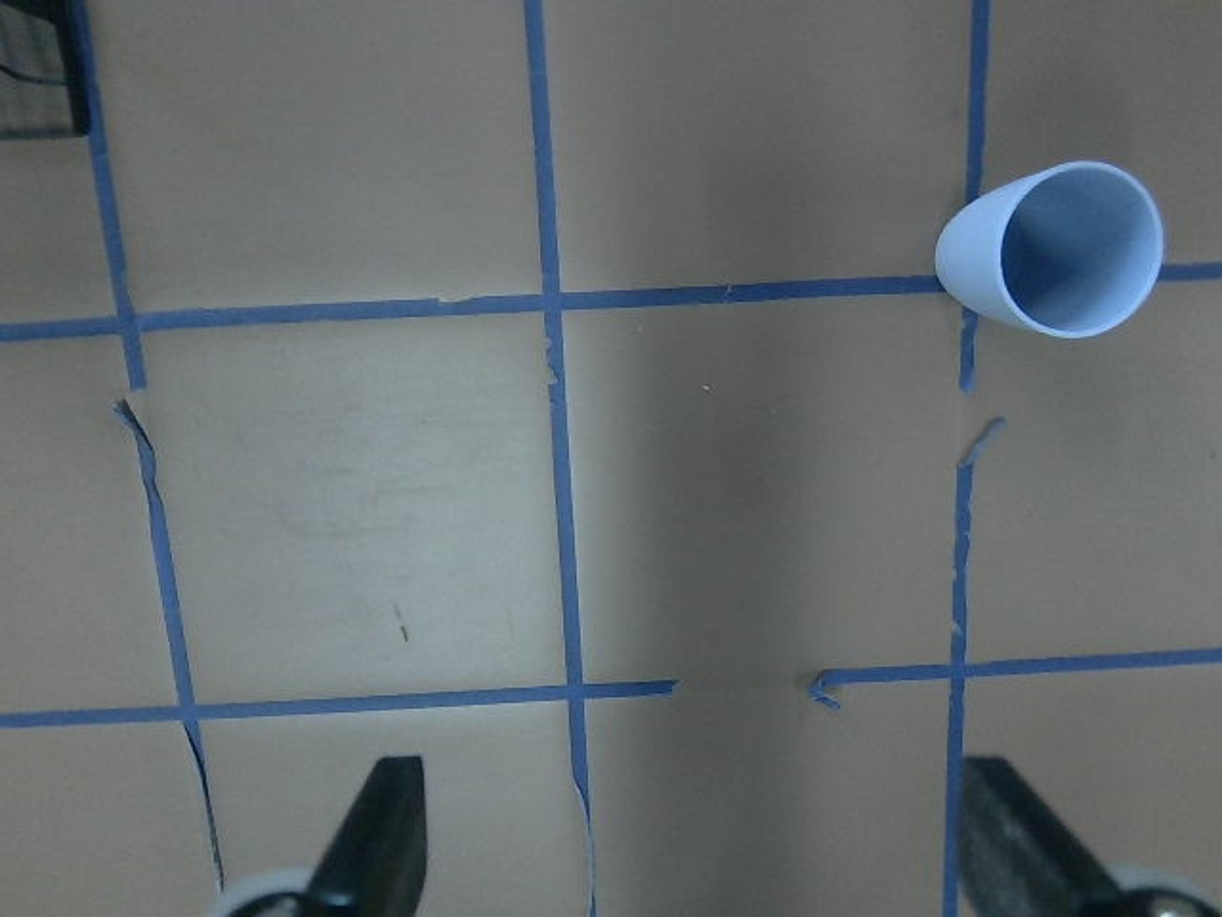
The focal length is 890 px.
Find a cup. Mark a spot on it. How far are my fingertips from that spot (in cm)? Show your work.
Where the fingertips would meet: at (684, 779), depth ≈ 16.0 cm
Cup: at (1054, 256), depth ≈ 48.0 cm
Forward = object depth - fingertip depth = 48.0 - 16.0 = 32.0 cm
Right of the fingertips ≈ 22.6 cm
Down from the fingertips ≈ -16.9 cm
Straight-line distance = √(forward² + right² + down²) = √(32.0² + 22.6² + (-16.9)²) = 42.7 cm
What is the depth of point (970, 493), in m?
0.535
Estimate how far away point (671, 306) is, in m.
0.512
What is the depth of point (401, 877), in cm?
13.1
